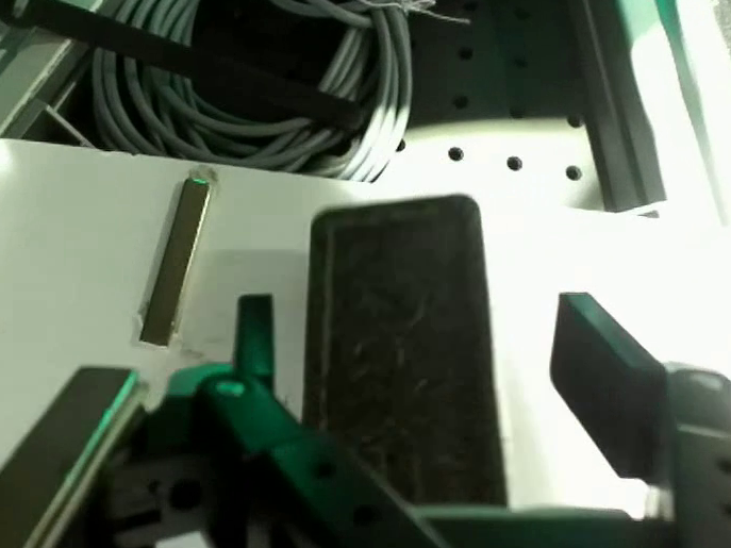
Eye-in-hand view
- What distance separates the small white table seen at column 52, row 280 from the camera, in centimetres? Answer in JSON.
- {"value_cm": 25.6}
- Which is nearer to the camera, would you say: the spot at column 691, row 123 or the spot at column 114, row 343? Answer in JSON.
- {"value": "spot at column 114, row 343"}
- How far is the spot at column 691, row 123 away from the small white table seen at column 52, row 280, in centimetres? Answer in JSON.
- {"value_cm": 24.6}
